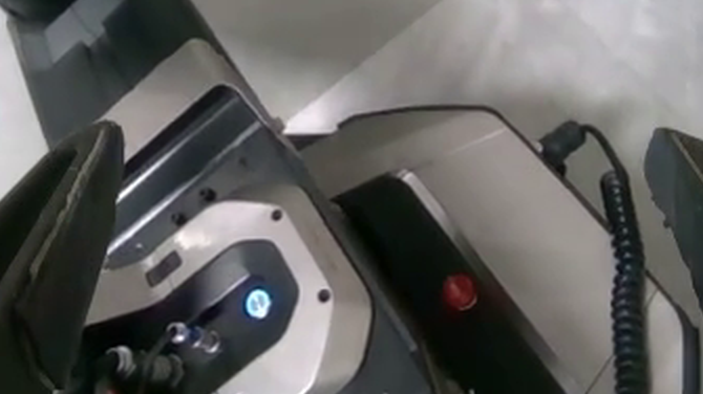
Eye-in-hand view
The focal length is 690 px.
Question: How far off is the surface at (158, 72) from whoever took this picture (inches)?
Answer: ~17.0 inches

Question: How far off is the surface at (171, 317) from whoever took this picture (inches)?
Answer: ~16.2 inches

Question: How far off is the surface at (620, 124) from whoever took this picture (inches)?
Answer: ~30.7 inches

